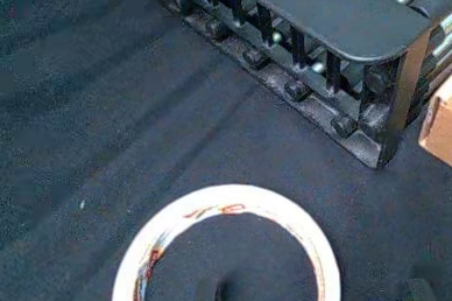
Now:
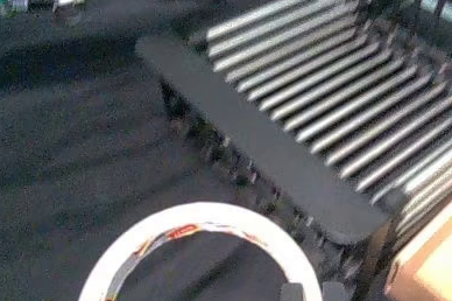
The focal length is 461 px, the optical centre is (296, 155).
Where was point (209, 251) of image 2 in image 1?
[191, 123]
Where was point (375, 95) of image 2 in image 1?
out of view
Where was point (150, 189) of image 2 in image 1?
[110, 58]
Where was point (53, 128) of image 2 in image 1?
out of view
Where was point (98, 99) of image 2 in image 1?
out of view
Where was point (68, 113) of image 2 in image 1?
out of view
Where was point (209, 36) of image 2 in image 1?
out of view
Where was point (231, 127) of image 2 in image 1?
out of view
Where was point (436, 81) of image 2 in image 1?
out of view
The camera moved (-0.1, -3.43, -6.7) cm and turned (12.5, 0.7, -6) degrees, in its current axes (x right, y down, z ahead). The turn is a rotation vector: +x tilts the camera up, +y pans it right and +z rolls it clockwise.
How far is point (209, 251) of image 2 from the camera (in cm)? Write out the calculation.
Same point in image 1: (191, 123)
Lens distortion: small
Without the rotation = (191, 123) rotated by (-12.5, -0.7, 6) degrees = (183, 213)
Shift in y = 213 - 251 = -38 px
Pixels from centre = 213 - 155 = 58 px
Depth = (focal length * move down - pixels from centre * move ahead) / shift = (461 * (-3.43) - 58 * (-6.7)) / (-38) = (-1581.23 - (-388.6)) / (-38) = -1192.63 / (-38) = 31.4 cm
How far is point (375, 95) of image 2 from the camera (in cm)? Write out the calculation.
Same point in image 1: out of view, so can't triangulate
Depth by eye ≈ 40.2 cm
